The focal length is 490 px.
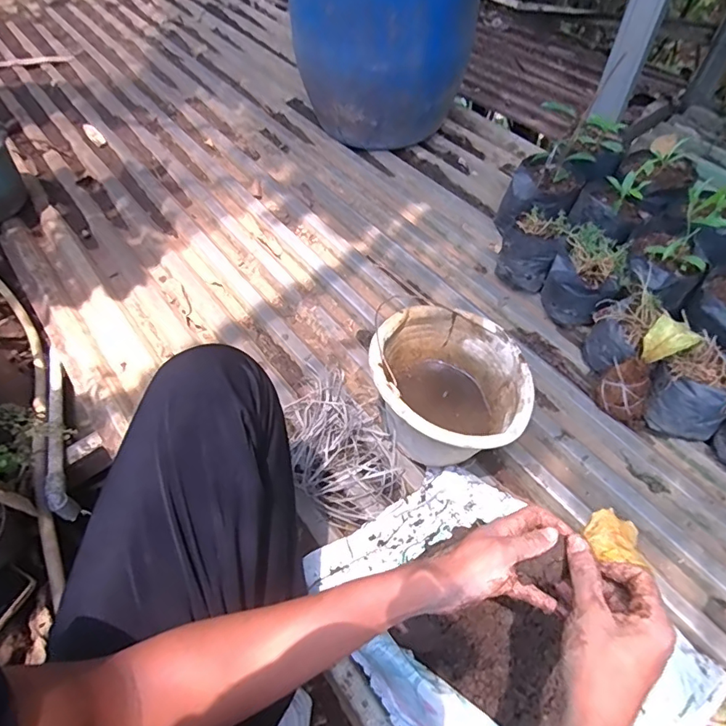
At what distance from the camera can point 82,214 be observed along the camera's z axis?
1.153 meters

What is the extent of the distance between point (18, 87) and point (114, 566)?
1.640 m

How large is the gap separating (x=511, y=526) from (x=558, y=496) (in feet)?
1.254

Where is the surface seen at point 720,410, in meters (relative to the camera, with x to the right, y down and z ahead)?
(0.545, 0.073, 0.742)

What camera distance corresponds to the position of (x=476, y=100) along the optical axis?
146.2cm

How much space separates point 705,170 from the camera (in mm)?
1214

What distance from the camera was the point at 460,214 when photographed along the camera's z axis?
1182mm

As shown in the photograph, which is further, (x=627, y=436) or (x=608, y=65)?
(x=608, y=65)

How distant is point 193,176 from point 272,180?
220mm

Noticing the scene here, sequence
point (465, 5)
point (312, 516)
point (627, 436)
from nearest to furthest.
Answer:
point (312, 516)
point (627, 436)
point (465, 5)

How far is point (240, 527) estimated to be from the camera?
0.430m

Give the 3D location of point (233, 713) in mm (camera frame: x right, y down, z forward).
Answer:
(-96, 261, 363)

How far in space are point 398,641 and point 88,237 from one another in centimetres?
106.2

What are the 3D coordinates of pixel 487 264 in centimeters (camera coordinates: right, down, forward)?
(28.0, -22.2, 109.3)

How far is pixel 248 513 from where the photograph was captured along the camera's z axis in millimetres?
435

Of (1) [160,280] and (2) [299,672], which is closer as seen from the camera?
(2) [299,672]

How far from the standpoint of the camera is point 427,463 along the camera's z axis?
768mm

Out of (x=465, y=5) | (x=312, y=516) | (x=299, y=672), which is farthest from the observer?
(x=465, y=5)

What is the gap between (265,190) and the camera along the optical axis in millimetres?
1223

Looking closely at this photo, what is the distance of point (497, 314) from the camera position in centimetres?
100.8

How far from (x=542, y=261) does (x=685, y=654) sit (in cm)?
66.1

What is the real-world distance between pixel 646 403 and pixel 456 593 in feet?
1.928

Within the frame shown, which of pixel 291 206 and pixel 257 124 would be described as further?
pixel 257 124
